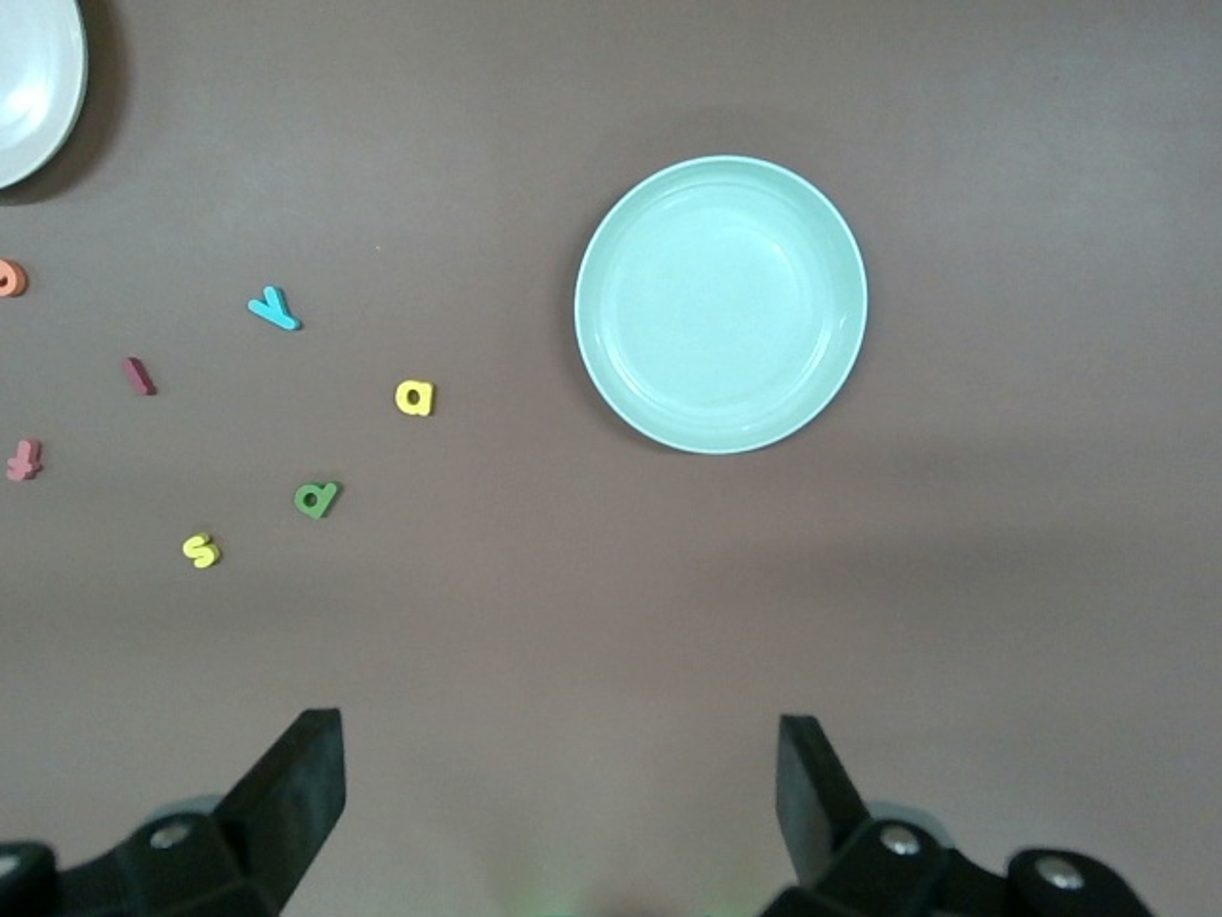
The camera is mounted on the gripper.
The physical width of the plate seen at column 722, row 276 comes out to 197 millimeters.
